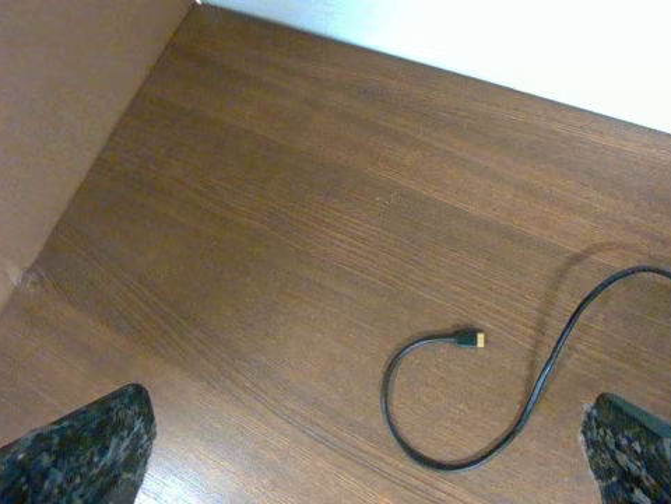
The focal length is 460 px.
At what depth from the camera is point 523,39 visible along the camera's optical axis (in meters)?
0.415

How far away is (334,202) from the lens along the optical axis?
50.5 centimetres

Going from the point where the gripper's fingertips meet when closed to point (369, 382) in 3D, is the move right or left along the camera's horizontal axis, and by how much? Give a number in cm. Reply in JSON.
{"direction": "right", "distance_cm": 2.5}

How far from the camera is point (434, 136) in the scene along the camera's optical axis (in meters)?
0.493

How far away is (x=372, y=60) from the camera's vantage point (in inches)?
21.41

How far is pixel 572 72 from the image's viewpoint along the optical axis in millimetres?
419

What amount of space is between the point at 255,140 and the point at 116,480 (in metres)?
0.507

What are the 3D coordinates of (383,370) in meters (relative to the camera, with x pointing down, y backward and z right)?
(0.115, -0.438, 0.047)

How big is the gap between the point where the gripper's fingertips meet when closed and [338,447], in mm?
368

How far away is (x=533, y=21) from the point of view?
39.0 cm

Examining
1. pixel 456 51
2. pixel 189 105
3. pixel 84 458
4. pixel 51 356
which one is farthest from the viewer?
pixel 189 105

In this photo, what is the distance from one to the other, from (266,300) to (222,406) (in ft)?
0.379

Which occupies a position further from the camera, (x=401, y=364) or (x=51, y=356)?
(x=51, y=356)

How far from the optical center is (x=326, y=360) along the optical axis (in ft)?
1.502

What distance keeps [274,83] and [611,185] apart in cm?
40.6

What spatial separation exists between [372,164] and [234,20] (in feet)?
0.991

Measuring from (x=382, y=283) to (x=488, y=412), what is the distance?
6.24 inches

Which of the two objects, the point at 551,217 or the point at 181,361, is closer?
the point at 551,217

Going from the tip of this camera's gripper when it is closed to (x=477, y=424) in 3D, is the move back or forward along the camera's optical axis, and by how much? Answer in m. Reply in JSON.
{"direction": "forward", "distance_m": 0.305}

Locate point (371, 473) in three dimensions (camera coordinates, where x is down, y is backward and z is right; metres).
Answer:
(0.204, -0.415, 0.033)

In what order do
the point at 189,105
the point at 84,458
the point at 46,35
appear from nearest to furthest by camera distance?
the point at 84,458 → the point at 46,35 → the point at 189,105

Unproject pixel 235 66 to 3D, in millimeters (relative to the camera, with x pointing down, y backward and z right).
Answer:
(-239, -600, -127)

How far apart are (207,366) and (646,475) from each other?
0.466 metres

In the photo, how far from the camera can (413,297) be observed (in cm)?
45.0

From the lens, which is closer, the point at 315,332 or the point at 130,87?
the point at 315,332

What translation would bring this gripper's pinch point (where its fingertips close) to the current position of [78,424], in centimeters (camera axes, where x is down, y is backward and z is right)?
(-0.6, 1.8, -5.0)

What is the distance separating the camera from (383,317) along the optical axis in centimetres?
45.3
